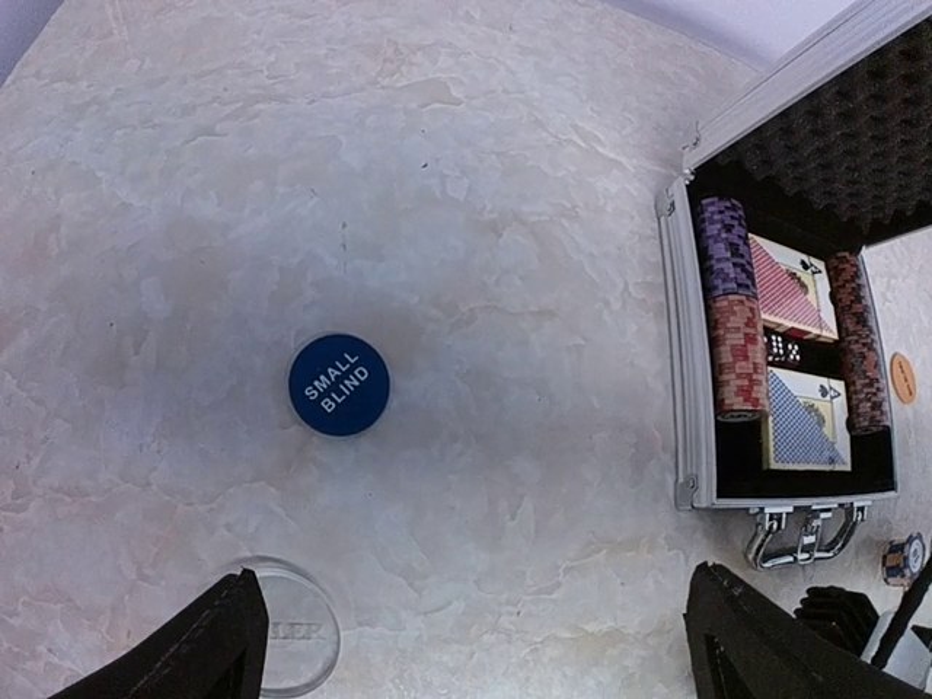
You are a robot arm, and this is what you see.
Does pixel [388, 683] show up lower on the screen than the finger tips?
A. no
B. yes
B
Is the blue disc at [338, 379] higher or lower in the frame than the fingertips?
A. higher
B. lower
A
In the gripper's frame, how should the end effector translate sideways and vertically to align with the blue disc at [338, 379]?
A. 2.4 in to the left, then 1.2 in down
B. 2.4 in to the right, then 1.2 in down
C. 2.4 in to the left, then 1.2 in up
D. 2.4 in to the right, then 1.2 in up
A
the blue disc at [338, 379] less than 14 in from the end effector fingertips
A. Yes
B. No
A
